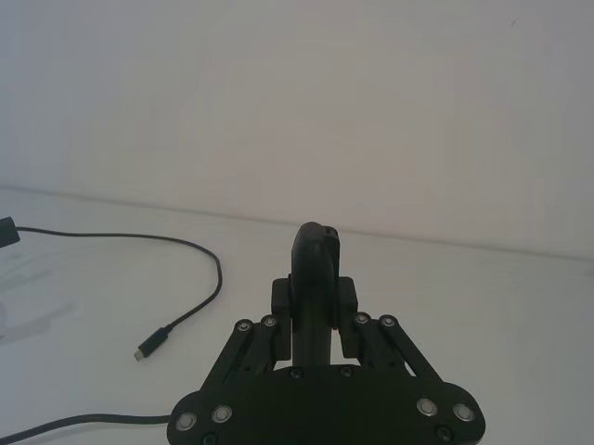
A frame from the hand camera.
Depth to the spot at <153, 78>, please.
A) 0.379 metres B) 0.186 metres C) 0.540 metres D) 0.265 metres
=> C
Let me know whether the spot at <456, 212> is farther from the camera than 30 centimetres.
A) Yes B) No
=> A
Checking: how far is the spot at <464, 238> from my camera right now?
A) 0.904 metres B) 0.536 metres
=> B
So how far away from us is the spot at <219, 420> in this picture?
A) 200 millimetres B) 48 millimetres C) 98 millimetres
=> C
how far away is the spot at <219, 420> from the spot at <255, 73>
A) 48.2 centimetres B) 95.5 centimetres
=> A
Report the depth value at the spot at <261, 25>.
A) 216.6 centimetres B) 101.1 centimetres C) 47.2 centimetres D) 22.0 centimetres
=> C
